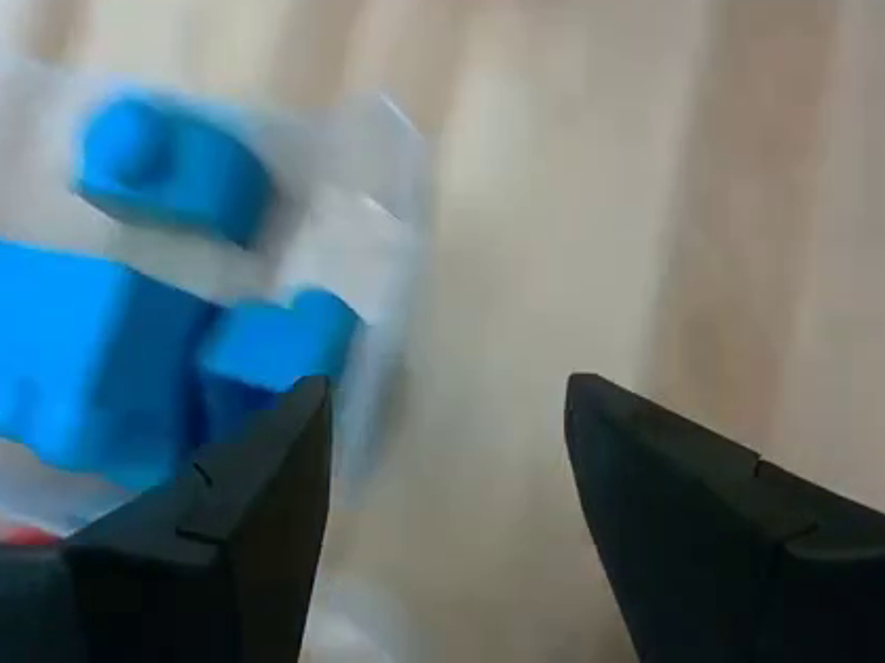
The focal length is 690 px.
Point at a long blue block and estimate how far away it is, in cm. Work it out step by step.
Location: (51, 338)
Edge pixels: (28, 443), (81, 256)
Apparent size = √((81 − 28)² + (443 − 256)²) = 194 px
True size ≈ 5.6 cm
Distance = focal length × true size / apparent size = 690 × 5.6 / 194 = 19.9 cm
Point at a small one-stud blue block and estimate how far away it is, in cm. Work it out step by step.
Location: (170, 174)
Edge pixels: (83, 143), (268, 201)
Apparent size = √((268 − 83)² + (201 − 143)²) = 194 px
True size ≈ 7.0 cm
Distance = focal length × true size / apparent size = 690 × 7.0 / 194 = 24.9 cm
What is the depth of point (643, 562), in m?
0.08
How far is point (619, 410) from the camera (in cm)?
9.0
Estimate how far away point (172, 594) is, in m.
0.05
